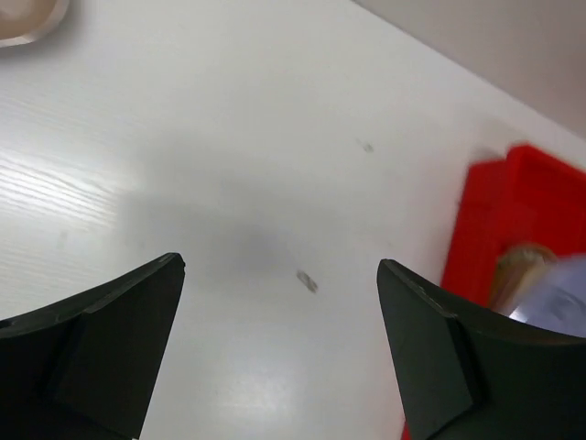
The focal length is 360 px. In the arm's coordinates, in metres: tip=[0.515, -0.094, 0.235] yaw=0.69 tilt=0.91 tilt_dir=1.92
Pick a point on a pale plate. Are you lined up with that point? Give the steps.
Pale plate: pixel (27, 18)
Going straight down, the gripper lands at: (199, 230)
Offset right in the image ≈ -0.132 m
Offset up in the image ≈ 0.169 m
Image right, in the arm's axes = (cos(yaw), sin(yaw)) = (cos(0.69), sin(0.69)) = (0.771, 0.637)
Image up, in the arm's axes = (-sin(yaw), cos(yaw)) = (-0.637, 0.771)
Move = offset right × image right + offset up × image up = -0.132 × (0.771, 0.637) + 0.169 × (-0.637, 0.771) = (-0.209, 0.046) m
Target = tip + move = (0.515, -0.094) + (-0.209, 0.046) = (0.306, -0.048) m
Length of the move = √((-0.209)² + 0.046²) = 0.214 m
Lined up (within 0.02 m)? 0.214 ≥ 0.02, so no
